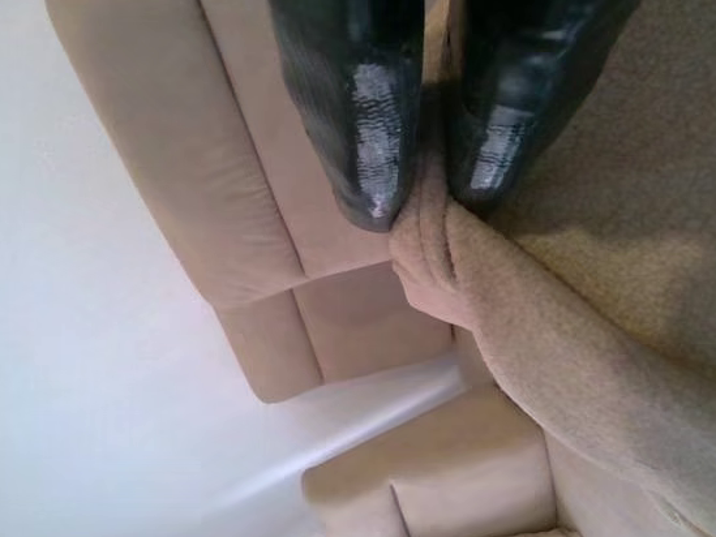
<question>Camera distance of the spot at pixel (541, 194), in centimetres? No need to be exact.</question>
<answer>9cm</answer>
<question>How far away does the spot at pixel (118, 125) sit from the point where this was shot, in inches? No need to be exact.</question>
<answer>33in</answer>
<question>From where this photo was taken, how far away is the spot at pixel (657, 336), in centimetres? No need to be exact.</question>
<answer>9cm</answer>
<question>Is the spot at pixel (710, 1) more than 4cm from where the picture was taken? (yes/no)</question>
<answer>yes</answer>
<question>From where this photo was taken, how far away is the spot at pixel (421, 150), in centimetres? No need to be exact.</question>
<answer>8cm</answer>
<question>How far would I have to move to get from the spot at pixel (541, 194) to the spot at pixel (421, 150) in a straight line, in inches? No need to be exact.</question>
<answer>1in</answer>
